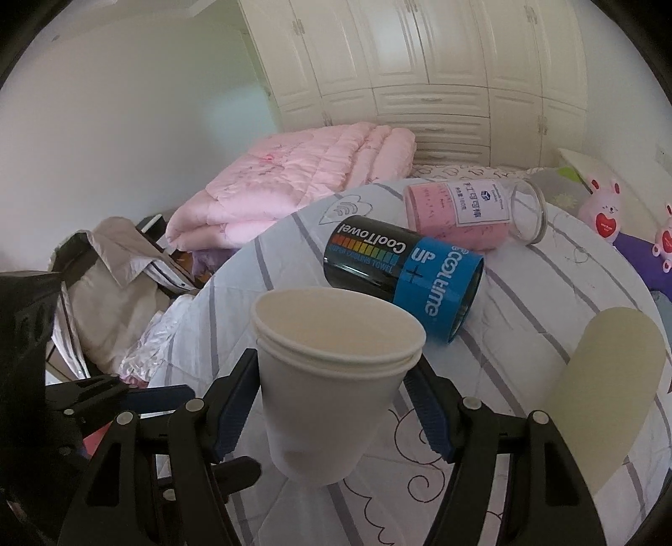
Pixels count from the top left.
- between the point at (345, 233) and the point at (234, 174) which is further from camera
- The point at (234, 174).
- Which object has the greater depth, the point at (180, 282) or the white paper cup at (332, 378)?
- The point at (180, 282).
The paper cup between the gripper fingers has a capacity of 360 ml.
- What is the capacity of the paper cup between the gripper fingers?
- 360 ml
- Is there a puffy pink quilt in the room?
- Yes, a puffy pink quilt is piled up in the background.
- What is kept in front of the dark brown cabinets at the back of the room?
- The cabinets are white, not dark brown; a bed is in front.
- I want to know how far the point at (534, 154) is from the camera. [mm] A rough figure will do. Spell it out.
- One thousand one hundred seventy-one millimetres.
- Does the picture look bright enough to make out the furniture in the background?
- Yes, the room is evenly lit and the background furniture is easy to make out.
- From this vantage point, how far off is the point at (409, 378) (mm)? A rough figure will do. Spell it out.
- One hundred one millimetres.
